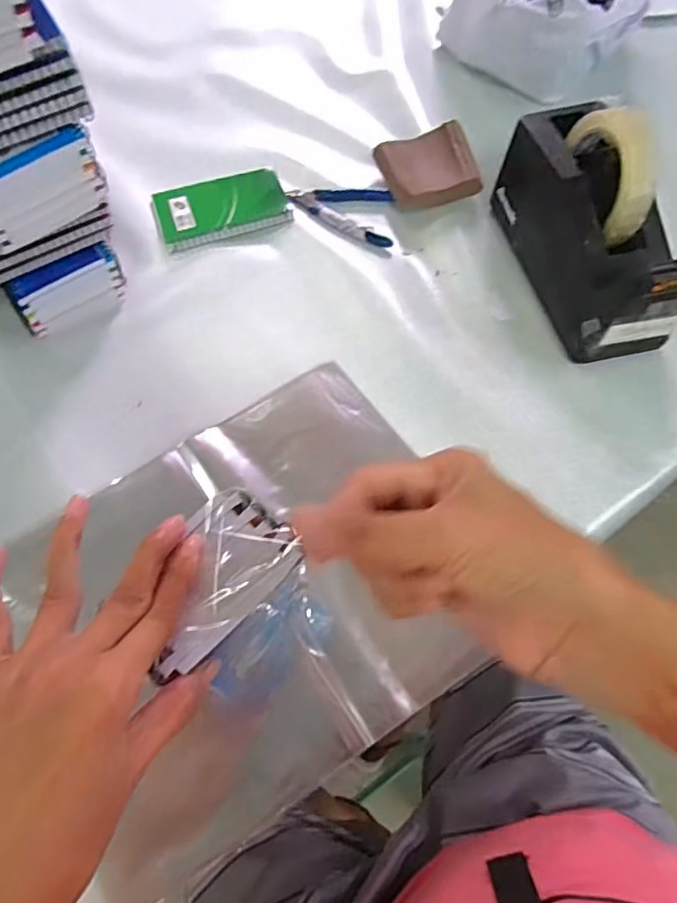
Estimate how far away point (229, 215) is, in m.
0.562
